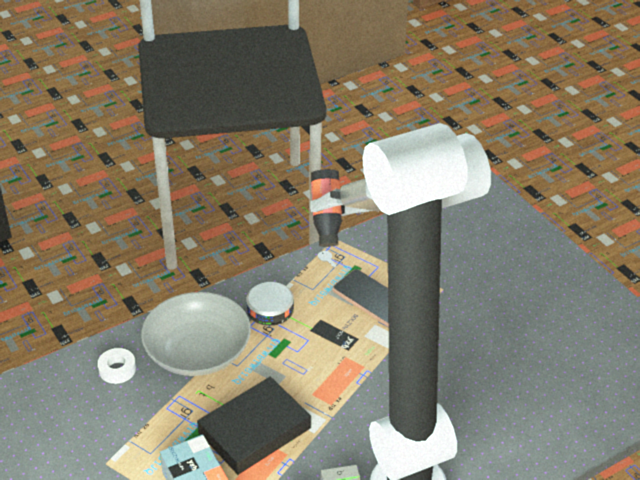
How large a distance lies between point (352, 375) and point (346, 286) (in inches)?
8.25

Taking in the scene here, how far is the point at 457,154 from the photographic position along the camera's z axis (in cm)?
144.8

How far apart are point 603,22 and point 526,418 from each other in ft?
7.762

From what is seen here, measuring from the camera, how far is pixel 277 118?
111.38 inches

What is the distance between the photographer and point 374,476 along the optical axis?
1.841 metres

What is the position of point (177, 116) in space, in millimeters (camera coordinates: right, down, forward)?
(-341, -295, 2832)

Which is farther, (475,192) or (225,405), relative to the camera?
(225,405)

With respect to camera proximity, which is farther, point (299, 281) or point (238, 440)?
point (299, 281)

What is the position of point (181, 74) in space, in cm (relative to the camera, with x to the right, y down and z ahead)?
(-34.6, -41.4, 296.1)

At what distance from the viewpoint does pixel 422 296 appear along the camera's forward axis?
5.111 ft

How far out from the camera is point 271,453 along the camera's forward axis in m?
1.912

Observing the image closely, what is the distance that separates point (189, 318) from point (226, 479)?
0.393 metres

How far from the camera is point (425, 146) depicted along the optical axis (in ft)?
4.730

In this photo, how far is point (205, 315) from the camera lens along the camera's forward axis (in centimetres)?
211.8

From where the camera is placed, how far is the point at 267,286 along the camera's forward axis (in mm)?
2148

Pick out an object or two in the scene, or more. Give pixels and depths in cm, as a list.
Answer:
- phone (364,294): 217.2 cm
- bowl (196,333): 210.3 cm

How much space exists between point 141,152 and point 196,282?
0.578m

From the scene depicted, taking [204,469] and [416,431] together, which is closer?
[416,431]
